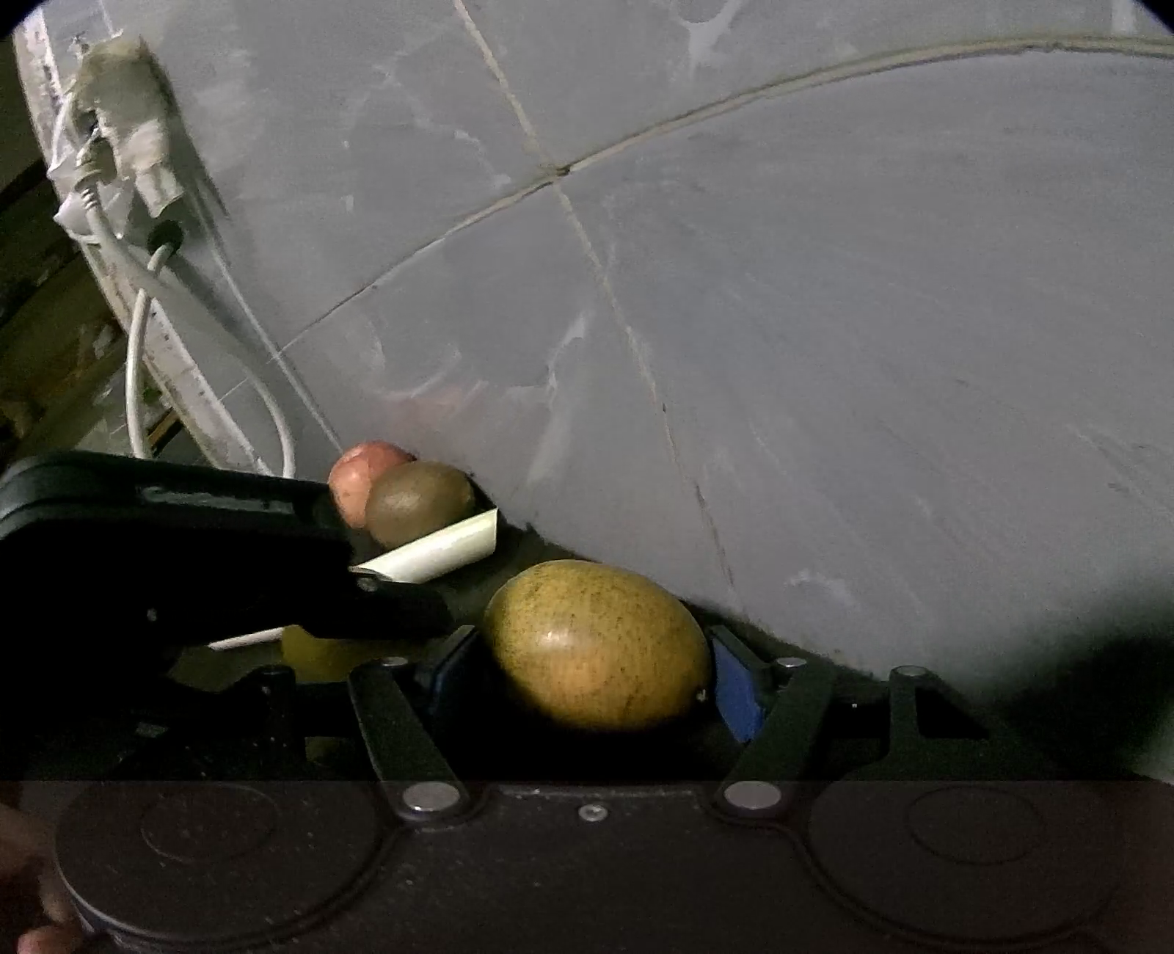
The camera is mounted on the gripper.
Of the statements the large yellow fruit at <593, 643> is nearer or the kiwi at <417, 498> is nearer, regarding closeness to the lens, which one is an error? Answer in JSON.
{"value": "the kiwi is nearer"}

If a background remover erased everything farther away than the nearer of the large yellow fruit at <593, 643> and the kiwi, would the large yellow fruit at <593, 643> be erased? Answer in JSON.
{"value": "no"}

